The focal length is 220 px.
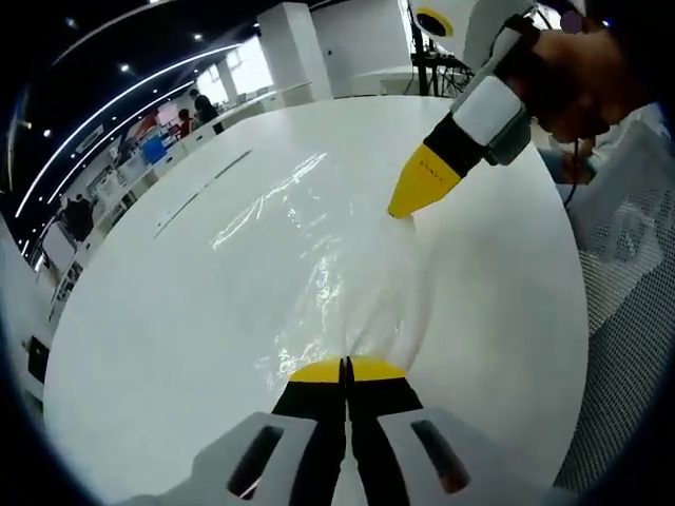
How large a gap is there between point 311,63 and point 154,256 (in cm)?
405.9

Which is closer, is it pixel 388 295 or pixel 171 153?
pixel 388 295

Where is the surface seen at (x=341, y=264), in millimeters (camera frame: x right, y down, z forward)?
(-1, 9, 175)

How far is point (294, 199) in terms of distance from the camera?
255 millimetres

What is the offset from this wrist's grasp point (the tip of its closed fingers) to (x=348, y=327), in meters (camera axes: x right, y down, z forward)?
(0.006, -0.002, 0.015)

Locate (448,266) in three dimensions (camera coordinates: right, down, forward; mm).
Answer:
(79, 10, 153)

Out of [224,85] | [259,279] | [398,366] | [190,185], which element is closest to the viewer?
[398,366]

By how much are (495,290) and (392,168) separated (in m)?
0.189

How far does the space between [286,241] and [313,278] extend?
5.6 centimetres

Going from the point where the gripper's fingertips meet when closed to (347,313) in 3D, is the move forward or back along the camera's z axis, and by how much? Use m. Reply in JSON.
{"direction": "forward", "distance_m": 0.022}

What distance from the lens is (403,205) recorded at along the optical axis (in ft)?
0.361

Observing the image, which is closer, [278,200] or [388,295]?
[388,295]

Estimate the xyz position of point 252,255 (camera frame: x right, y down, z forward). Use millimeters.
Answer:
(-89, 3, 207)

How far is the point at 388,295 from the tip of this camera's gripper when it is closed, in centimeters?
4.6

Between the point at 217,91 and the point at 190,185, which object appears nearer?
the point at 190,185

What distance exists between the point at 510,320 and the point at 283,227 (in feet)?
0.718

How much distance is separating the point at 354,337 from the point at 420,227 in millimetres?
110

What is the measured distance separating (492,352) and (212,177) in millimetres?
535

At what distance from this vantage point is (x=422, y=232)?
18.0 cm

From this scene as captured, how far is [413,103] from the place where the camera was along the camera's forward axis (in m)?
0.481

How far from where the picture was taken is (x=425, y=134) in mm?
318

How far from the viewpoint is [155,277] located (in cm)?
22.7

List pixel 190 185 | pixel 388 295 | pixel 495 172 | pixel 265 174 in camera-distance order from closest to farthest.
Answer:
pixel 388 295 < pixel 495 172 < pixel 265 174 < pixel 190 185

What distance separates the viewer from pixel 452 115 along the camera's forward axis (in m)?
0.071

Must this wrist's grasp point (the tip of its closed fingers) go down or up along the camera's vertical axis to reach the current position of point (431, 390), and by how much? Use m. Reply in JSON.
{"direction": "down", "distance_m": 0.028}

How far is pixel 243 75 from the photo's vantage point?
3.176 meters

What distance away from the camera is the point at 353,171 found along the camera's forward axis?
27.1 centimetres
